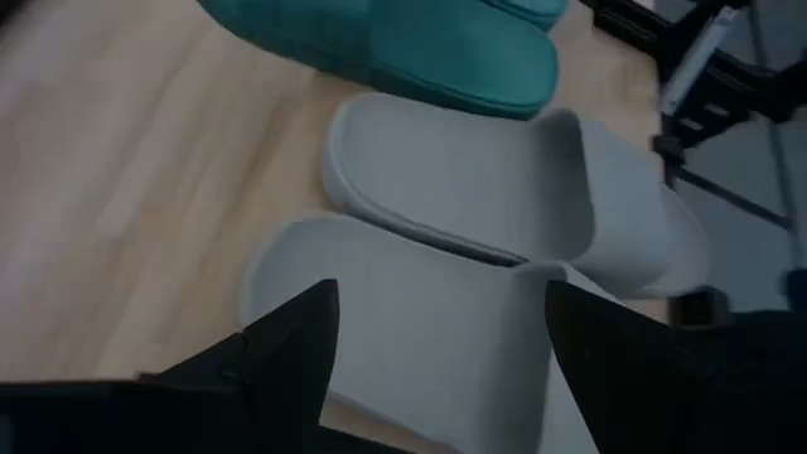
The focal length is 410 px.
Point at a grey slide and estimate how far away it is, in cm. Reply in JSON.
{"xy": [447, 366], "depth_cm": 19.6}
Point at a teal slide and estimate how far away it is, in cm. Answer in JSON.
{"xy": [447, 52], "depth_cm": 26.7}
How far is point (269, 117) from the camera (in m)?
0.400
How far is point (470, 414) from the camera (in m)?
0.190
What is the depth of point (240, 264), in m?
0.346
